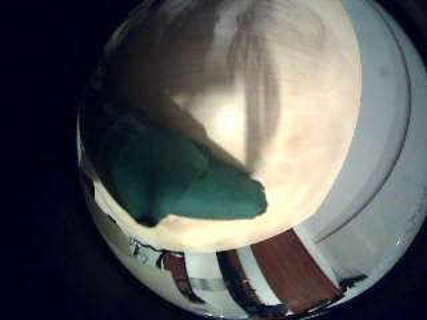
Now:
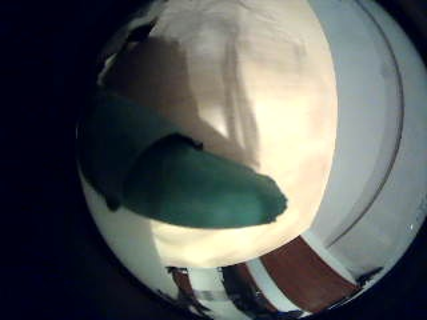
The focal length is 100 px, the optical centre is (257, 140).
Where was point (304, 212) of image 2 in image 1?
[314, 200]
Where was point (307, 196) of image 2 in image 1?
[322, 183]
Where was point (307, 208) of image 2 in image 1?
[317, 196]
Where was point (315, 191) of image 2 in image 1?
[328, 179]
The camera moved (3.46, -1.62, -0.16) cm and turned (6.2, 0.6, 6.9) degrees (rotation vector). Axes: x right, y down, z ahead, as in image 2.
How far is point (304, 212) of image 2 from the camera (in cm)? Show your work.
Match in image 1: (314, 200)
Lens distortion: too large to triangulate
Depth by eye ≈ 14.9 cm
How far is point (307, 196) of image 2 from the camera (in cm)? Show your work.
Match in image 1: (322, 183)
Lens distortion: too large to triangulate
Depth by eye ≈ 13.2 cm
